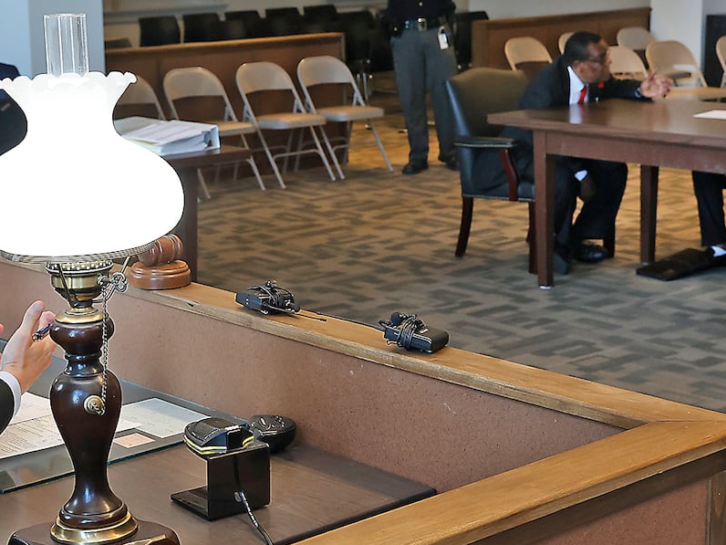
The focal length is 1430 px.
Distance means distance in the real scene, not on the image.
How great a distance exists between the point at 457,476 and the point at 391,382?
203 mm

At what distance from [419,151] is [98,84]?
329 inches

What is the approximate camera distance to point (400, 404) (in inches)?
98.6

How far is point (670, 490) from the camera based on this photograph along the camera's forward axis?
206cm

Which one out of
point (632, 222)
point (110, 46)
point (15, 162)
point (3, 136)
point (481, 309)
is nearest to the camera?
point (15, 162)

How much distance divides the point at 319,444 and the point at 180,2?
40.4 feet

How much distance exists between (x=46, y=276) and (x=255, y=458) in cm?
113

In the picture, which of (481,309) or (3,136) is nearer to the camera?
(3,136)

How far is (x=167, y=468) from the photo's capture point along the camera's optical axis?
2431mm

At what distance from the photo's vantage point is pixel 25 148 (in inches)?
71.6

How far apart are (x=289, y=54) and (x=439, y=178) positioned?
1.46 m

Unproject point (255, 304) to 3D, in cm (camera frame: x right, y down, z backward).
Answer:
(-20, 6, -271)

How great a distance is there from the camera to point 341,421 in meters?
2.61

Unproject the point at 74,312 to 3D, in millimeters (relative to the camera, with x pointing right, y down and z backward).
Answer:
(-374, 52, -1837)

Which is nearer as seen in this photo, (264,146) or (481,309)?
(481,309)

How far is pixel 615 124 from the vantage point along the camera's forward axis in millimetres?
6595

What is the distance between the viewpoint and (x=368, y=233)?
318 inches

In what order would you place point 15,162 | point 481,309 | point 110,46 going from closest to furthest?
1. point 15,162
2. point 481,309
3. point 110,46

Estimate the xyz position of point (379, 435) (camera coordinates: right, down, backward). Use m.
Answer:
(0.03, 0.29, -2.55)

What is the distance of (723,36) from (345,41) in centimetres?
324

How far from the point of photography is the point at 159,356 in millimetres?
2936

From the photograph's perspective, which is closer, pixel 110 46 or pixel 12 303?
pixel 12 303

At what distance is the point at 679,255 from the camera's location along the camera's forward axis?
7.17 meters
